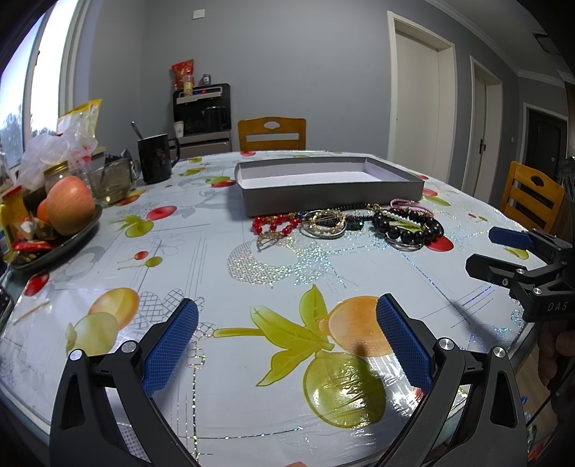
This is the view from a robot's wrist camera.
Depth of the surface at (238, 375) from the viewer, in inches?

~3.9 inches

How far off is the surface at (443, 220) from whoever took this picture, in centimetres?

~26.8 centimetres

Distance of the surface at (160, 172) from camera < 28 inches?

yes

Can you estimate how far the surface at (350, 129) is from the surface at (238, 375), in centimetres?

~175.7 centimetres

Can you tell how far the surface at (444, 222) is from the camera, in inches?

~10.4 inches

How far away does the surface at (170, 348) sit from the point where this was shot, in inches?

~3.1 inches

